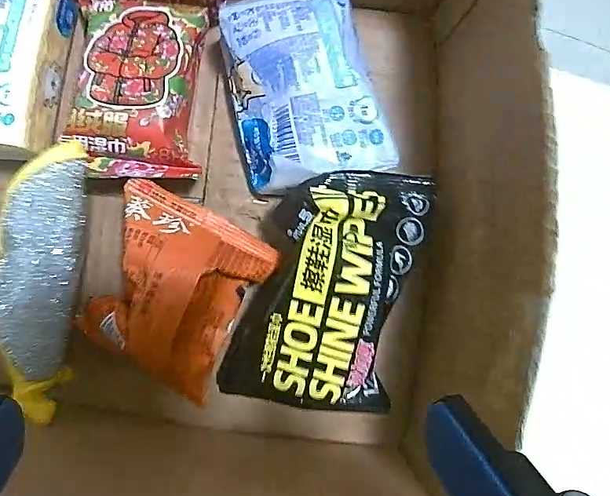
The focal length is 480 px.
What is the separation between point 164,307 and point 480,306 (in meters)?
0.146

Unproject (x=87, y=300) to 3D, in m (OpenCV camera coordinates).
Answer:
(-0.117, 0.029, 0.243)

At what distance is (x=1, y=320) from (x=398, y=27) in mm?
281

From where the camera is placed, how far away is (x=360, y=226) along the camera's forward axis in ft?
0.750

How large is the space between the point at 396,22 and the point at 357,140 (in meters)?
0.100

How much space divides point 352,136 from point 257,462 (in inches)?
6.54

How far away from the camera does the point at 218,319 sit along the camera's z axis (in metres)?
0.237

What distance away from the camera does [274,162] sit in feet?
0.794

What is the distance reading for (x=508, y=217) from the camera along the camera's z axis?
0.596 ft

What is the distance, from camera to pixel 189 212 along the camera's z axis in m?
0.233

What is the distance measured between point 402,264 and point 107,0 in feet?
0.724

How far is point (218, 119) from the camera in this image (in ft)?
0.879

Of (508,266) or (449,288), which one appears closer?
(508,266)

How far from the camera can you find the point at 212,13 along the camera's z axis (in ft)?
0.842

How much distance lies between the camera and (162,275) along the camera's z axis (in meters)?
0.225

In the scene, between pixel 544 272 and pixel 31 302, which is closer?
pixel 544 272

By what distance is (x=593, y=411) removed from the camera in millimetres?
286

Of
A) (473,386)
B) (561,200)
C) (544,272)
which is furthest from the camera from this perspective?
(561,200)

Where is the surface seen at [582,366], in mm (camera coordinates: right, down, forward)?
(193, 77, 286)

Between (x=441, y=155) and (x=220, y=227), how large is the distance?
0.126m

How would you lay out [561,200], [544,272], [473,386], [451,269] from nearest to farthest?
1. [544,272]
2. [473,386]
3. [451,269]
4. [561,200]

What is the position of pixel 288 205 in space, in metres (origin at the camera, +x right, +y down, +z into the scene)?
(-0.008, -0.021, 0.242)

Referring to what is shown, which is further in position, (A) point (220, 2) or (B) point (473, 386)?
(A) point (220, 2)
